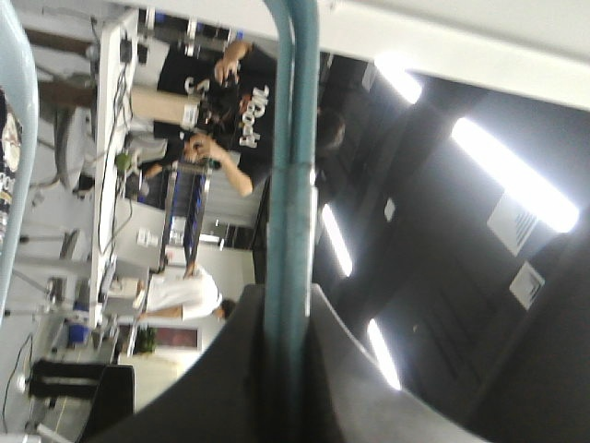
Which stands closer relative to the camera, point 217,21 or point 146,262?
point 217,21

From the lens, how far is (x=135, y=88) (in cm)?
212.5

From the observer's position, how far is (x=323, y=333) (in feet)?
0.304

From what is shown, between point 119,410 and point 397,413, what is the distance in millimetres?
374

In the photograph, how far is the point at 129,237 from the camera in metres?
2.040

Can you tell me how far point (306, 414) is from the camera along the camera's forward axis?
0.097 meters

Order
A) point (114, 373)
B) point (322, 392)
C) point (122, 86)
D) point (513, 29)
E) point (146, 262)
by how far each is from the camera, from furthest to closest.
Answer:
point (146, 262) → point (122, 86) → point (513, 29) → point (114, 373) → point (322, 392)

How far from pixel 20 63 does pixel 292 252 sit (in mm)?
180

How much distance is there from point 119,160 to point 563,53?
1677 millimetres

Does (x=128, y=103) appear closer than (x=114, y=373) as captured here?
No

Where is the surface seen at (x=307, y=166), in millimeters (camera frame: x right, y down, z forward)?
(5, -7, 96)

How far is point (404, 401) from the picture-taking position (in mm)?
70

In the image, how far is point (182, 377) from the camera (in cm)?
7.7

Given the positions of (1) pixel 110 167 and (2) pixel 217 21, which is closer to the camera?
(2) pixel 217 21

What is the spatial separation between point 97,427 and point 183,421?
0.363 metres

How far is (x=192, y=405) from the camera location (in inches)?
2.68

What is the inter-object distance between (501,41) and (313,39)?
1221 mm

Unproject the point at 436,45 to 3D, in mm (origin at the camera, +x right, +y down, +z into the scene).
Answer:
(380, -389, 1140)

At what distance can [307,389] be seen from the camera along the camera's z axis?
0.300 feet

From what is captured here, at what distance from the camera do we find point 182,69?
7.458 ft

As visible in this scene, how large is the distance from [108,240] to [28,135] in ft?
6.062

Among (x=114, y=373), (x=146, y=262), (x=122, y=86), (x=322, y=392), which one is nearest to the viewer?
(x=322, y=392)

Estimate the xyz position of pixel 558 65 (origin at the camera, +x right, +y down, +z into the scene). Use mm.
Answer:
(702, -350, 1169)
